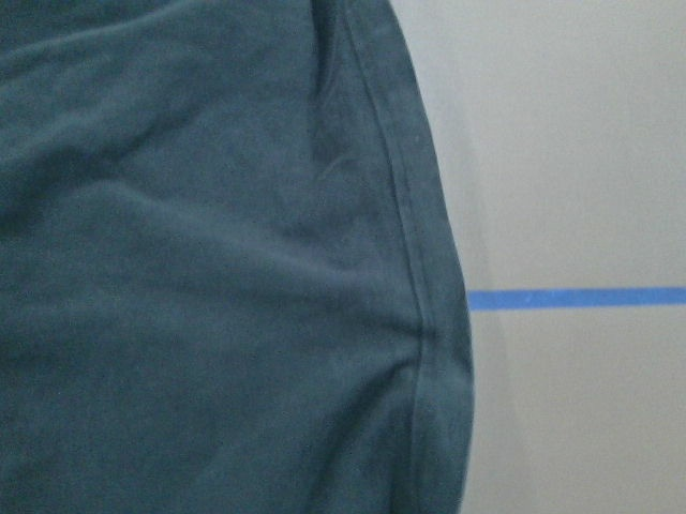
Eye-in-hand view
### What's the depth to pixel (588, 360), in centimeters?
24.2 centimeters

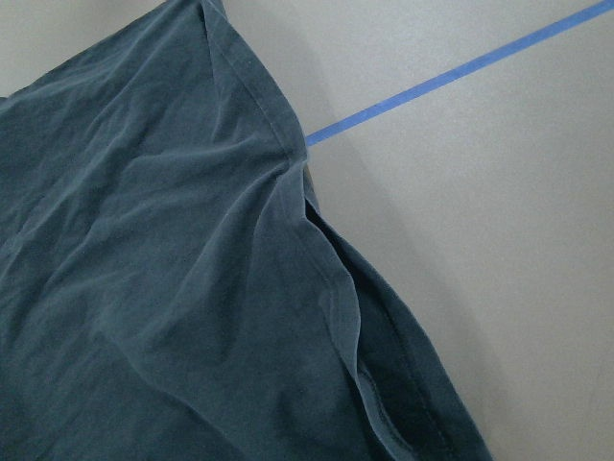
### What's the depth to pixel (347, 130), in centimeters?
34.8 centimeters

